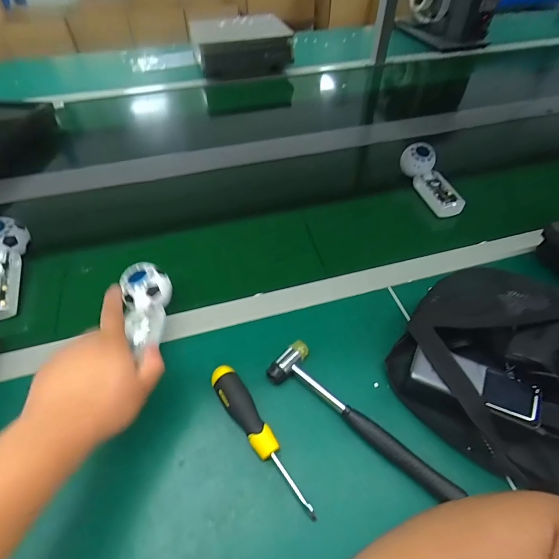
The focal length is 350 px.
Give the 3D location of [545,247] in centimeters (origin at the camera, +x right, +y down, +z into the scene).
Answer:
(40.4, -4.8, 53.0)

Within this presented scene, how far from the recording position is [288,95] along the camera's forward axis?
111.6 cm

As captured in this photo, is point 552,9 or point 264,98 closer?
point 264,98

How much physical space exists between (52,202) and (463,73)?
1.45 meters

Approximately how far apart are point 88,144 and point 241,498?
8.360ft

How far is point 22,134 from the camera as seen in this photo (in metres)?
0.75

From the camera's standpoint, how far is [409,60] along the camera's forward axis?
4.296 feet

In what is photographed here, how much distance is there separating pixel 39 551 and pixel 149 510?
0.10 m

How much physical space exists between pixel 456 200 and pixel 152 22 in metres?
2.15

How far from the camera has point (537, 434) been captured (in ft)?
1.21

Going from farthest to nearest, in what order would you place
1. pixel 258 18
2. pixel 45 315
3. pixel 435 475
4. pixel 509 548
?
pixel 258 18
pixel 45 315
pixel 435 475
pixel 509 548

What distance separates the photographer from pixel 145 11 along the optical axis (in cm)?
195.8

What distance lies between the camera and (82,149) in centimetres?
232.4

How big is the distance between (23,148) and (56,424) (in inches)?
29.26

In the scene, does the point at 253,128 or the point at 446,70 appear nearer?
the point at 253,128

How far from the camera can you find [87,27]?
6.356 ft

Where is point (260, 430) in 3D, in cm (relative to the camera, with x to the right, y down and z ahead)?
(-2.0, 16.3, 37.8)

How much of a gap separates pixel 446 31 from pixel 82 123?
2102 millimetres

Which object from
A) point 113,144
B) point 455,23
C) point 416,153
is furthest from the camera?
point 113,144

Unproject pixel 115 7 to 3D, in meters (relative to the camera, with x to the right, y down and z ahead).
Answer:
(-0.930, -1.545, 1.984)

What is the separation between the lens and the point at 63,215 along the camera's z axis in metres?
0.76

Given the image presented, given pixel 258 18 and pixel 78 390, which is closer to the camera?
pixel 78 390

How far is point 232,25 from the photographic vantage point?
1.06 meters
